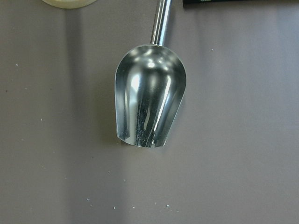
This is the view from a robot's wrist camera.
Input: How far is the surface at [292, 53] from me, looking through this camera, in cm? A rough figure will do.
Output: 32 centimetres
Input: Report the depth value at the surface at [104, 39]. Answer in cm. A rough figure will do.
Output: 33 centimetres
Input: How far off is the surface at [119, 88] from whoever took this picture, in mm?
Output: 295 millimetres
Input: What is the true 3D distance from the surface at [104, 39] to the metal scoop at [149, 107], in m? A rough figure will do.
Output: 0.13 metres
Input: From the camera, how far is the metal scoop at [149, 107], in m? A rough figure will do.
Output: 0.30 metres
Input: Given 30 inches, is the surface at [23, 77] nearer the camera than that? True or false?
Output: true
